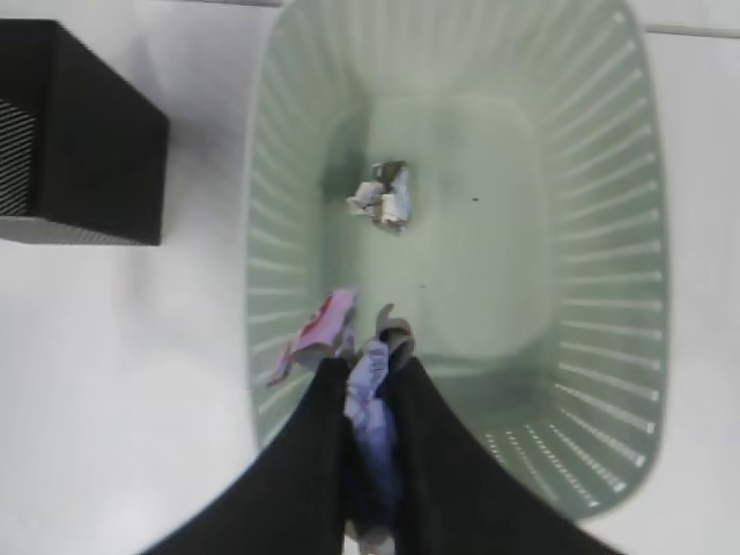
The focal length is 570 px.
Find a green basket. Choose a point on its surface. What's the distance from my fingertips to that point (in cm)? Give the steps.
Where the fingertips would meet: pixel (366, 374), depth ≈ 12.1 cm
Green basket: pixel (601, 290), depth ≈ 25.7 cm
Forward = object depth − fingertip depth = 25.7 − 12.1 = 13.6 cm
Right of the fingertips ≈ 10.5 cm
Down from the fingertips ≈ -0.9 cm
Straight-line distance = √(forward² + right² + down²) = √(13.6² + 10.5² + (-0.9)²) = 17.2 cm
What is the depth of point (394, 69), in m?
0.287
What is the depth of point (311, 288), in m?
0.296
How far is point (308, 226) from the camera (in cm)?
29.6
